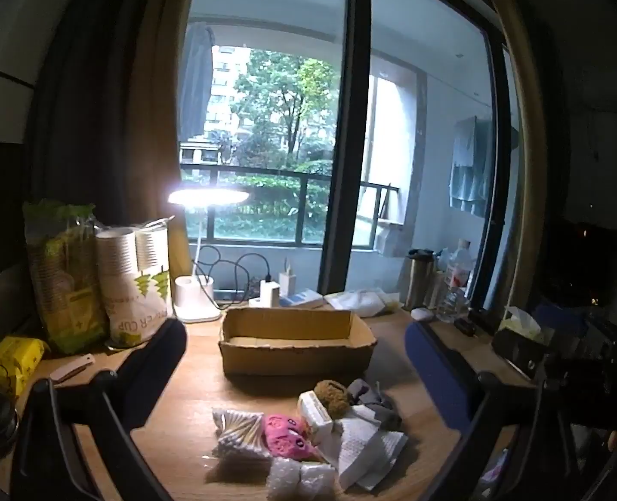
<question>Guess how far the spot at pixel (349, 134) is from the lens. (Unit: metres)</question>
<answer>0.713 m</answer>
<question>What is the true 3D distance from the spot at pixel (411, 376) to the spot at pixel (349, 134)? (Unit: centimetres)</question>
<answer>64.5 cm</answer>
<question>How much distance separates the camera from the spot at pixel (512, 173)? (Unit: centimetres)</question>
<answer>98.7 cm</answer>
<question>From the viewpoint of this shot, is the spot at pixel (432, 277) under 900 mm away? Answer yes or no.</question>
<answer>yes</answer>
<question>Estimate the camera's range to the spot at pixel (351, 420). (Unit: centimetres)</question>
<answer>28.6 cm</answer>
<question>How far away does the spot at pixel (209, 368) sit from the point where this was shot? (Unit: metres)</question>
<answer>0.393 m</answer>
